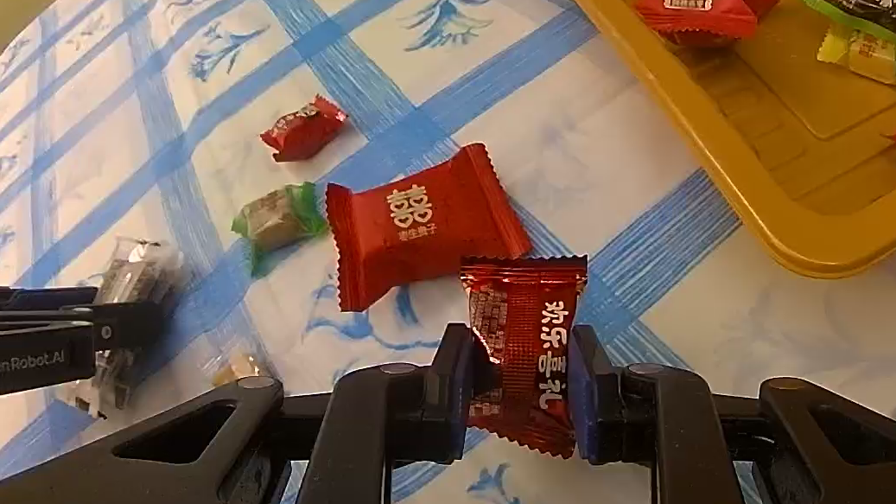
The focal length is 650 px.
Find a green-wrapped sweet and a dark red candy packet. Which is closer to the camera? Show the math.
Green-wrapped sweet: pixel (279, 224), depth ≈ 25.2 cm
Dark red candy packet: pixel (525, 341), depth ≈ 14.3 cm
Depths: 14.3 < 25.2
Closer to the camera: dark red candy packet
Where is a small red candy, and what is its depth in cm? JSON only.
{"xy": [305, 129], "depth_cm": 28.3}
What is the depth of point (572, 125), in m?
0.258
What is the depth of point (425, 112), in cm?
28.7
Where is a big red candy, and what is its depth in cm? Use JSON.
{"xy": [426, 228], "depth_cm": 21.5}
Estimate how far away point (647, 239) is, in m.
0.217
